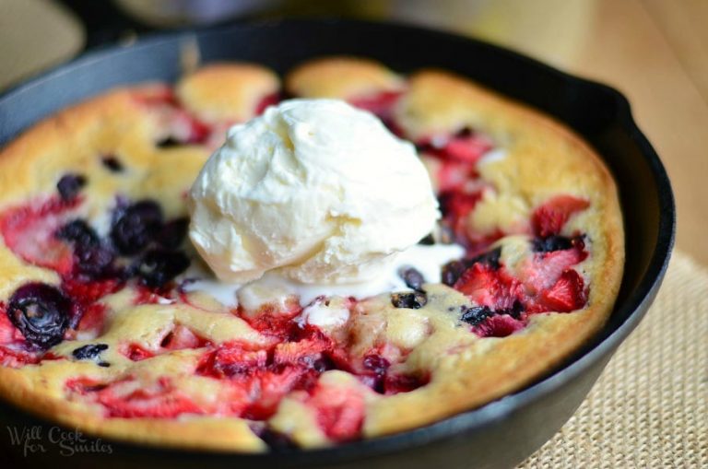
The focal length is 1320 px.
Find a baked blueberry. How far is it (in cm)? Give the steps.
Position in the image: (40, 313)
Edges: (20, 287), (60, 341)
Size in the image = sqrt((60 - 20)**2 + (341 - 287)**2) = 67 px
Real size ~ 1.6 cm
Depth = focal length * real size / size in the image = 1320 * 1.6 / 67 = 31.5 cm
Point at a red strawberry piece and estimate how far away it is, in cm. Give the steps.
Position in the image: (146, 400)
Edges: (96, 397), (203, 410)
Size in the image = sqrt((203 - 96)**2 + (410 - 397)**2) = 108 px
Real size ~ 2.2 cm
Depth = focal length * real size / size in the image = 1320 * 2.2 / 108 = 26.9 cm
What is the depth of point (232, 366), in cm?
28.6
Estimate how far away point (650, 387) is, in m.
0.327
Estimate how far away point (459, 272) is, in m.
0.314
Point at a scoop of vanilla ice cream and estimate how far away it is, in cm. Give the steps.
Position in the image: (309, 195)
Edges: (189, 208), (429, 182)
Size in the image = sqrt((429 - 189)**2 + (208 - 182)**2) = 241 px
Real size ~ 5.5 cm
Depth = focal length * real size / size in the image = 1320 * 5.5 / 241 = 30.1 cm
